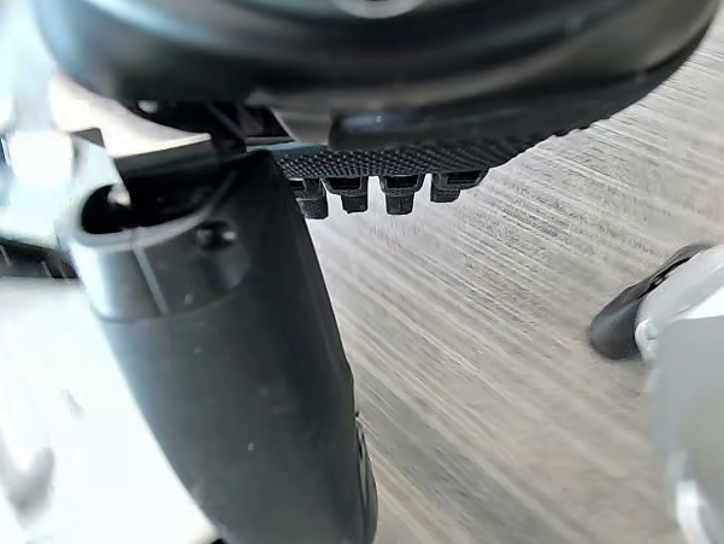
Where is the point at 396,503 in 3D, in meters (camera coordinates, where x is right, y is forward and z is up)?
(0.061, 0.632, -0.407)

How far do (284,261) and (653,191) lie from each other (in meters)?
0.649

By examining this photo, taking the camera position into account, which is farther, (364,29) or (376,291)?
(376,291)

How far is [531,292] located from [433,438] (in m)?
0.297

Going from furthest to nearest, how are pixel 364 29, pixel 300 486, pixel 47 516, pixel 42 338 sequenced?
pixel 42 338, pixel 47 516, pixel 300 486, pixel 364 29

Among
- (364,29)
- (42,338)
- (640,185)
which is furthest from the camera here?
(640,185)

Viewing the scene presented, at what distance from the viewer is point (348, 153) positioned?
0.249ft

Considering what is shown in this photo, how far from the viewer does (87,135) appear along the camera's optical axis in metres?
0.051

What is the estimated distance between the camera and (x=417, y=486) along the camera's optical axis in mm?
622

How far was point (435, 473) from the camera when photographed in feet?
2.007

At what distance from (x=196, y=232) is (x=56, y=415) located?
0.275 m

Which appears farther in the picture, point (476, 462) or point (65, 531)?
point (476, 462)

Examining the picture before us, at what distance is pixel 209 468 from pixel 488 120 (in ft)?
0.227

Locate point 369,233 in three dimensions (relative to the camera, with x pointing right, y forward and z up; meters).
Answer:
(0.014, 0.736, 0.077)

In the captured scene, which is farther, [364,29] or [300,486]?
[300,486]

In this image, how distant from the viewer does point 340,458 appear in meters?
0.068

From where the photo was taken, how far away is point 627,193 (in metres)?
0.539

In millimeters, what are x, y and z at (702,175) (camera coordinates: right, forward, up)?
(477, 504, 135)

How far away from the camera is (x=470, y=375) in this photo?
60.7cm

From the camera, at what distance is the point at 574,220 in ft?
1.852

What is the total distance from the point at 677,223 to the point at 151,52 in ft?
2.168

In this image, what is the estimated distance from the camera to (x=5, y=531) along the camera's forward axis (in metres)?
0.167

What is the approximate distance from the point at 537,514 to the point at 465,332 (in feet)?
0.944
